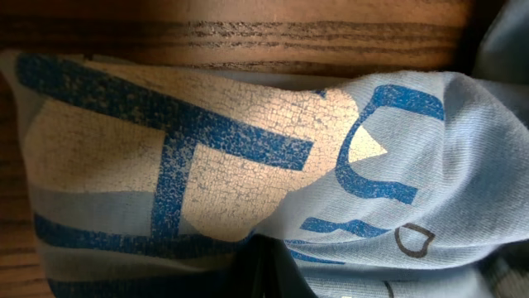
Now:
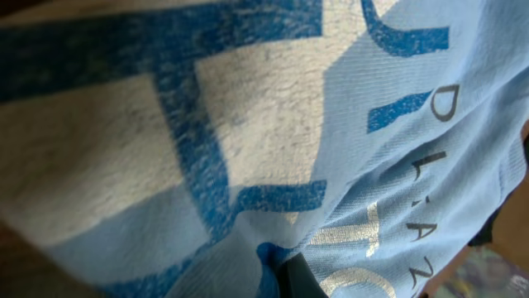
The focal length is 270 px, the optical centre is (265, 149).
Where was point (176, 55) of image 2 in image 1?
moved
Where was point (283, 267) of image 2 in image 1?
on the gripper
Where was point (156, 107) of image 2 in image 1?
moved
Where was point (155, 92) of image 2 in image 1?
moved
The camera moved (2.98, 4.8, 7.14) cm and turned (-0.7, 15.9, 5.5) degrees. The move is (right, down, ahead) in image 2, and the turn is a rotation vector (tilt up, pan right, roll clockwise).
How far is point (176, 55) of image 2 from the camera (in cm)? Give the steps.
In image 1: it moved, so can't triangulate
Depth ≈ 5.7 cm
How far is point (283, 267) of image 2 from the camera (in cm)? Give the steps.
In image 1: it moves with the camera, so can't triangulate
Depth ≈ 6.8 cm
